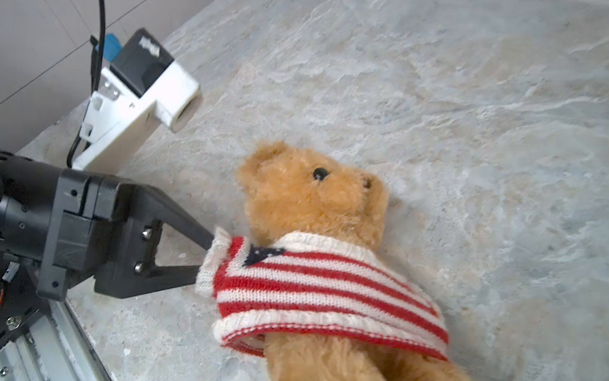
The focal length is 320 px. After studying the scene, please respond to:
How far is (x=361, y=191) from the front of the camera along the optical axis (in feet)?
0.830

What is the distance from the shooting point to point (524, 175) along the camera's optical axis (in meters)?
0.357

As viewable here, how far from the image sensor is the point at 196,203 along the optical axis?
38.9 cm

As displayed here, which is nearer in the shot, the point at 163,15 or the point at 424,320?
the point at 424,320

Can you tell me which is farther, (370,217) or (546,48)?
(546,48)

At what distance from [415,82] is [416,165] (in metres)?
0.134

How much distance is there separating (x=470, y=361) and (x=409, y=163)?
20.0 centimetres

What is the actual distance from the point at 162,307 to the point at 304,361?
222 millimetres

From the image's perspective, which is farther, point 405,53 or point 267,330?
point 405,53

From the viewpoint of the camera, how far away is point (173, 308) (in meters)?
0.307

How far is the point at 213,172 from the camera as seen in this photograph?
1.368ft

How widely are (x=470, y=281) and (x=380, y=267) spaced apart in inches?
4.83

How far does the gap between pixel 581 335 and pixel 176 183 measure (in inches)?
16.94

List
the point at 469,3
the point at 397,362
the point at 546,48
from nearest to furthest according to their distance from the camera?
the point at 397,362, the point at 546,48, the point at 469,3

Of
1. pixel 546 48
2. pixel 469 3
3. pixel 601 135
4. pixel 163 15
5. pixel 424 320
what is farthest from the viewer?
pixel 163 15

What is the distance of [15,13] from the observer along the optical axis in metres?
0.529

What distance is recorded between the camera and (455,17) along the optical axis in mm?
534

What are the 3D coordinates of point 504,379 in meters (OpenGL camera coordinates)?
(0.152, -0.137, -0.247)

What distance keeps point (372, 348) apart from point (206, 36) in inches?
24.52

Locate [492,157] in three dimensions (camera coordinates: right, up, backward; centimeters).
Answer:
(19.5, 2.7, -37.5)

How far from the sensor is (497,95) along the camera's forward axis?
42.9 centimetres

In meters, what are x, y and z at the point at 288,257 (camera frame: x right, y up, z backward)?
(-0.011, -0.042, -0.203)

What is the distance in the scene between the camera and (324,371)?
0.476 feet
